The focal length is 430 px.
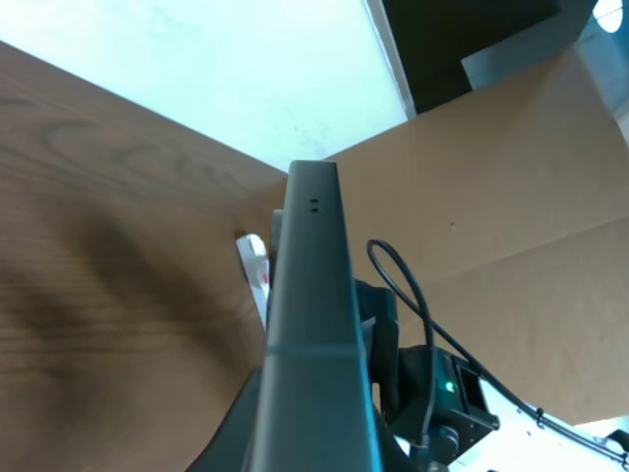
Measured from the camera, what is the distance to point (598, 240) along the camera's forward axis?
0.911m

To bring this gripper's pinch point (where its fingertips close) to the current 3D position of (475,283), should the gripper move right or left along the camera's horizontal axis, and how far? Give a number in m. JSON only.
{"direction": "right", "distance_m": 0.373}

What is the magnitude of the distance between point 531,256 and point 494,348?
22.3 centimetres

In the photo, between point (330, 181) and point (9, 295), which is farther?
point (9, 295)

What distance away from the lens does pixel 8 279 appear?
14.16 inches

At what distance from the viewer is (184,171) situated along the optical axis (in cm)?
69.3

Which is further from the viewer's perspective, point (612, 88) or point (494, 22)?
point (612, 88)

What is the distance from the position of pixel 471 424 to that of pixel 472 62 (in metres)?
0.977

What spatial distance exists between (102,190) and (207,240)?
8.11 inches

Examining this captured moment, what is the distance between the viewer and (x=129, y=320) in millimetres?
468

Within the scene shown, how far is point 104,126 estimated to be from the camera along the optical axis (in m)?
0.550

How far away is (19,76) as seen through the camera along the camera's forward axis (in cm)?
45.0

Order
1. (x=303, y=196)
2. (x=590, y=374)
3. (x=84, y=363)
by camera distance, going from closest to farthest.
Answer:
(x=303, y=196) → (x=84, y=363) → (x=590, y=374)

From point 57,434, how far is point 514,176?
969 millimetres

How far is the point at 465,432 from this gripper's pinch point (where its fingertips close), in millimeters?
272

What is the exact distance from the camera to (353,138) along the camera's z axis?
1090 mm

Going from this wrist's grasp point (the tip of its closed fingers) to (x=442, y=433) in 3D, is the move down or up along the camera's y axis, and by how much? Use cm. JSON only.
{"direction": "down", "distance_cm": 11.0}

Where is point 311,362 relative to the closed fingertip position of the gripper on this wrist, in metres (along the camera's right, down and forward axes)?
(0.000, -0.013, -0.024)

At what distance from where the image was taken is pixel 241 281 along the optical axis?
0.735 m

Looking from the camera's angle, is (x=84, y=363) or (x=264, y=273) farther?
(x=264, y=273)

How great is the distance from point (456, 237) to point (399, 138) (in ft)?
0.950

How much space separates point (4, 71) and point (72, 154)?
10.0cm

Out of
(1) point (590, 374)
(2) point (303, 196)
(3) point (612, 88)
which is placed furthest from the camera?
(3) point (612, 88)

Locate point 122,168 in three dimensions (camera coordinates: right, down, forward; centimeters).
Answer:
(-24.9, -8.8, 55.2)

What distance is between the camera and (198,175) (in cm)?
73.4

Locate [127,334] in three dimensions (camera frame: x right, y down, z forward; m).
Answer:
(-0.202, 0.107, 0.459)

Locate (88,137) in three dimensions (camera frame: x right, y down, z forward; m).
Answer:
(-0.275, -0.120, 0.516)
